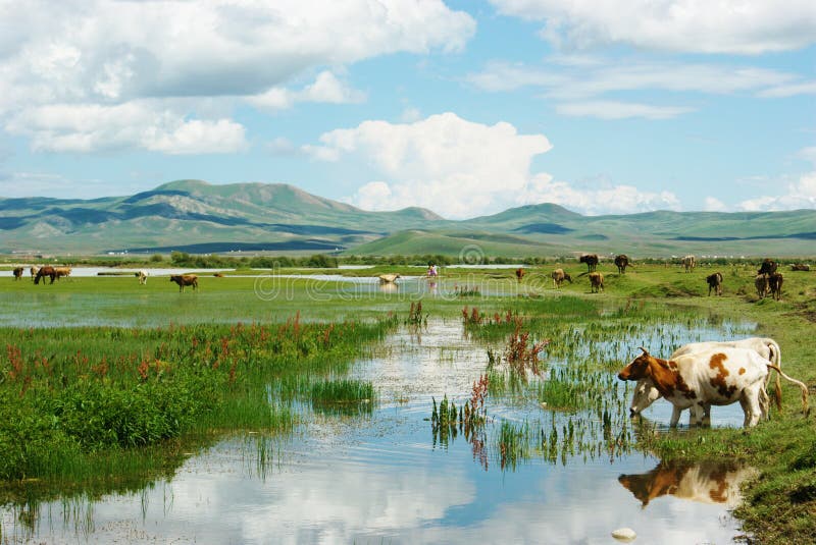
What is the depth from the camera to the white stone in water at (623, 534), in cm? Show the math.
Edge pixels: (611, 534), (636, 534)
Real size across the view ~ 35.1 cm
Size in the image = 636 - 611 = 25 px
Focal length ~ 830 px
Distance = focal length * real size / size in the image = 830 * 35.1 / 25 = 1165.3 cm
